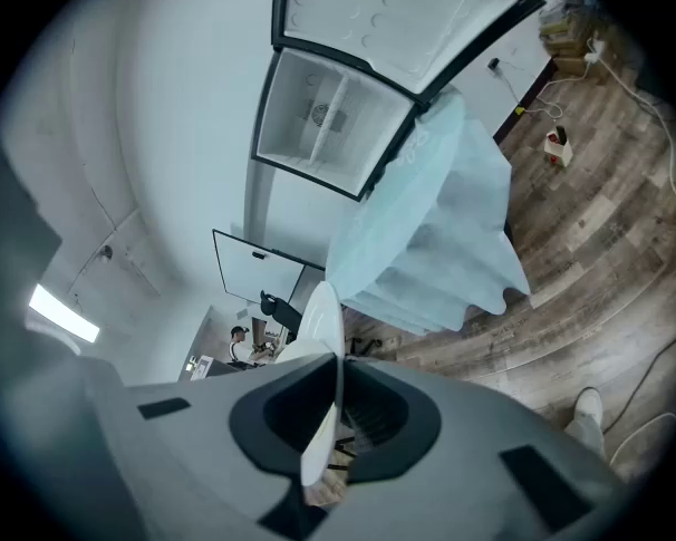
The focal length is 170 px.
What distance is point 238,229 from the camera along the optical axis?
136.4 centimetres

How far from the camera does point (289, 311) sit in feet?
4.15

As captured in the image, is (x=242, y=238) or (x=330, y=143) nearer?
(x=330, y=143)

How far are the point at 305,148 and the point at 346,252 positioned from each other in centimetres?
50.0

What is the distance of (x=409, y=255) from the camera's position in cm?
30.7

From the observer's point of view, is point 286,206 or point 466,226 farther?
point 286,206

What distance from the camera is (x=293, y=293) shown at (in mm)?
1911

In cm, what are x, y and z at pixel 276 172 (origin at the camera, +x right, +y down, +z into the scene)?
(-43.8, -69.5, 105.5)

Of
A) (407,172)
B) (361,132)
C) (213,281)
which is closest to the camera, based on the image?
(407,172)

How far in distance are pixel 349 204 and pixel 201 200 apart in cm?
129.2

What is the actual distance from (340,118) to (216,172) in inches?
39.61

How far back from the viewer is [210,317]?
2.69 metres

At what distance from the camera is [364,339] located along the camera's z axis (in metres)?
1.54

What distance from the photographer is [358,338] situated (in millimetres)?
1639

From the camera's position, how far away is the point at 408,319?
498 mm

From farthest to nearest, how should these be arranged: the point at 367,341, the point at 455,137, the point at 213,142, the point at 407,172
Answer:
the point at 367,341 → the point at 213,142 → the point at 407,172 → the point at 455,137

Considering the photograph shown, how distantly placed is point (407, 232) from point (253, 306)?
2752mm

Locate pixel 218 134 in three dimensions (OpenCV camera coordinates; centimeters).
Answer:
(-77.6, -88.0, 77.1)

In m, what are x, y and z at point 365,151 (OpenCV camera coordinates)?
(0.117, -0.513, 0.630)

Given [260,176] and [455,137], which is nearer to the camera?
[455,137]

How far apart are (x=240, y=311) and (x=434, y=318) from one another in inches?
123.00

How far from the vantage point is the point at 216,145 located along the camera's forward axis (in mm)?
829

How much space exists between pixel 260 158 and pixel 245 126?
590 millimetres
